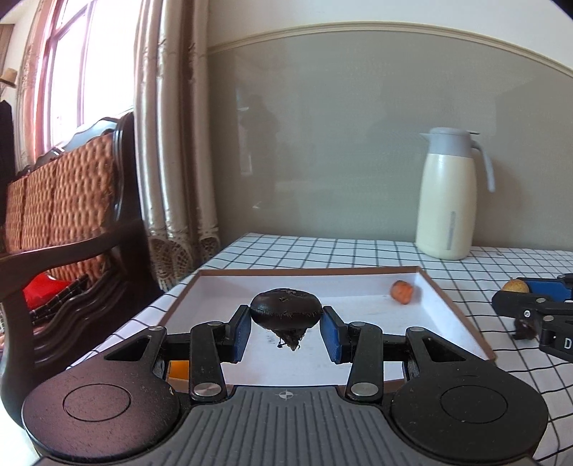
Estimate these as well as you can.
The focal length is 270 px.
<question>please estimate depth for the spot at (319, 51)
In centimetres, please.</question>
<answer>approx. 54.4 cm</answer>
<question>The spot at (86, 337) is how far from the camera in centimetres?</question>
<answer>approx. 51.8 cm</answer>
<question>Estimate the distance between the camera and the spot at (164, 344). In centimetres, please.</question>
<answer>approx. 8.7 cm</answer>
